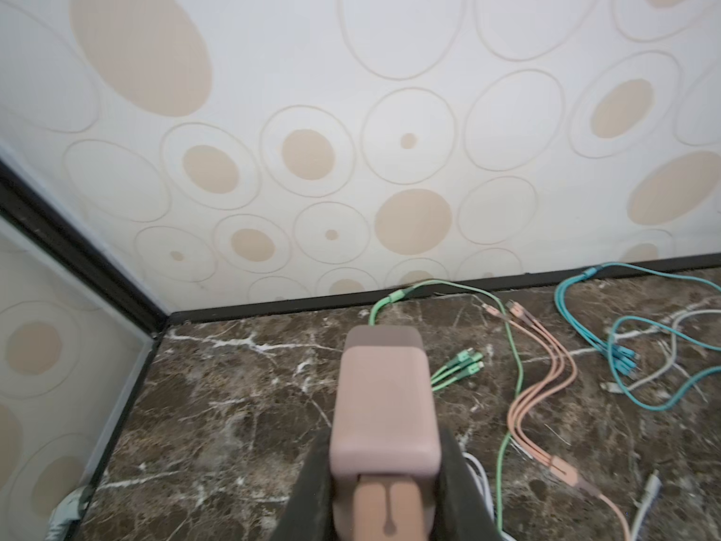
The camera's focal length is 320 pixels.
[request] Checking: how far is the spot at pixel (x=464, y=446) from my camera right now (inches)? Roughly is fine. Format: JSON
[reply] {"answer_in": 13}
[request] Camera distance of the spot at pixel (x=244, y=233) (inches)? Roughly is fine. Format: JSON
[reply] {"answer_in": 17}
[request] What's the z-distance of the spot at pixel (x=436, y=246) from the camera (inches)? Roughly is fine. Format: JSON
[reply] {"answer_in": 18}
